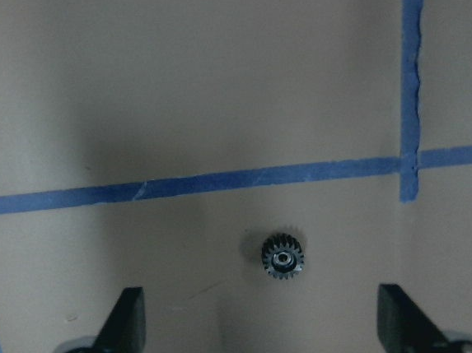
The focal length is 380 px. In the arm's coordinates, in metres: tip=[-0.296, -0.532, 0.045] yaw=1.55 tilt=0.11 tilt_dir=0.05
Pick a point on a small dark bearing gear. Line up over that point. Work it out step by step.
Small dark bearing gear: at (282, 256)
Where the gripper would land: (251, 241)
Gap right in the image ≈ 0.016 m
Gap up in the image ≈ -0.007 m
Image right, in the arm's axes = (cos(yaw), sin(yaw)) = (cos(1.55), sin(1.55)) = (0.021, 1.000)
Image up, in the arm's axes = (-sin(yaw), cos(yaw)) = (-1.000, 0.021)
Move = gap right * image right + gap up * image up = 0.016 * (0.021, 1.000) + (-0.007) * (-1.000, 0.021) = (0.007, 0.016) m
New position = tip + move = (-0.296, -0.532) + (0.007, 0.016) = (-0.289, -0.516) m
Distance to move = sqrt(0.007^2 + 0.016^2) = 0.017 m
Lined up before the move (within 0.02 m)? 0.017 < 0.02, so yes
